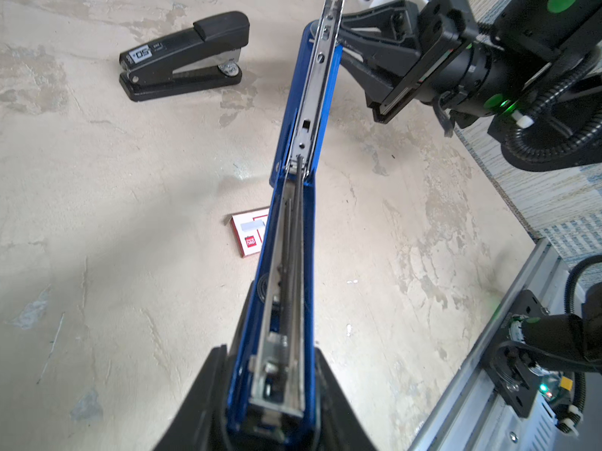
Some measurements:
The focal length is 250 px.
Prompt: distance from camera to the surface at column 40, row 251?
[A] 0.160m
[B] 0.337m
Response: A

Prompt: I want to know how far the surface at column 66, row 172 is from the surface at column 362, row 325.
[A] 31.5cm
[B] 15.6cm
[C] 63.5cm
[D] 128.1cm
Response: A

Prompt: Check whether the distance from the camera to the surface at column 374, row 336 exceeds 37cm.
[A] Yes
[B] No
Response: B

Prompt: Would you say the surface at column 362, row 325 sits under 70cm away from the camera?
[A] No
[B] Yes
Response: B

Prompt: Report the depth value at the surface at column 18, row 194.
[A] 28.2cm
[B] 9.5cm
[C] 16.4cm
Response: C

